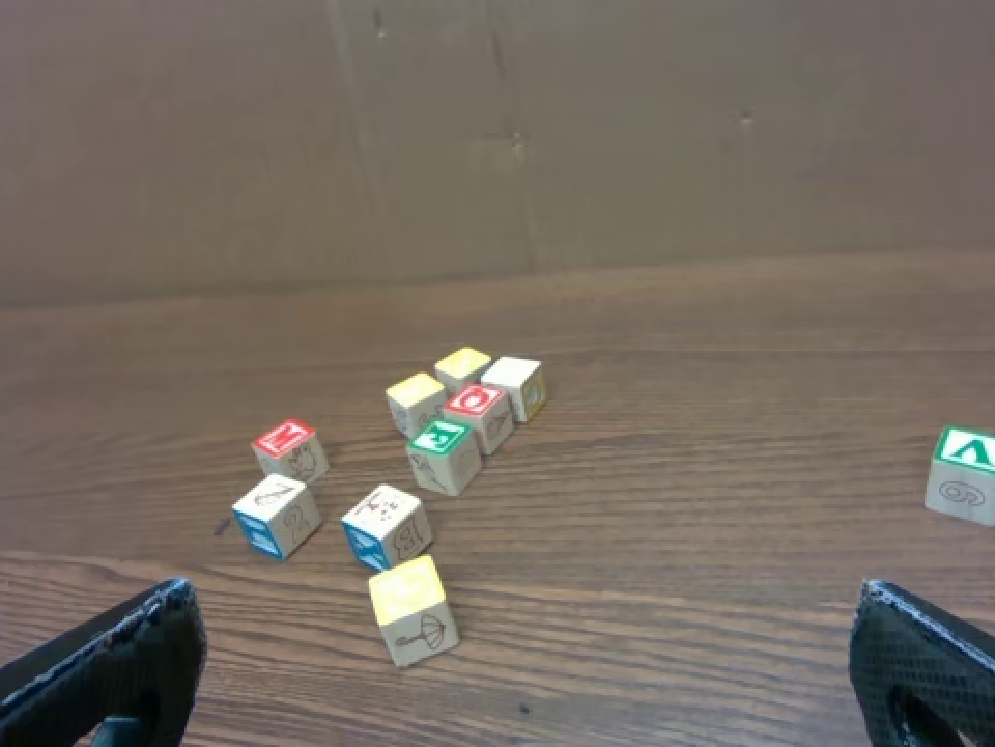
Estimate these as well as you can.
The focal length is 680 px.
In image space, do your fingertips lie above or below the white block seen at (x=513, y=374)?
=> Below.
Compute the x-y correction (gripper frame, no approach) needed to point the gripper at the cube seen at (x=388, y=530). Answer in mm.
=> Left 67 mm, then down 136 mm.
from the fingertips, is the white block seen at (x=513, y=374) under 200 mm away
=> No.
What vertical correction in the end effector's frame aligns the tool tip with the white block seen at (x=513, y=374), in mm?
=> Down 111 mm.
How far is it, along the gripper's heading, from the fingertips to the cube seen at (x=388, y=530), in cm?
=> 19.3 cm.
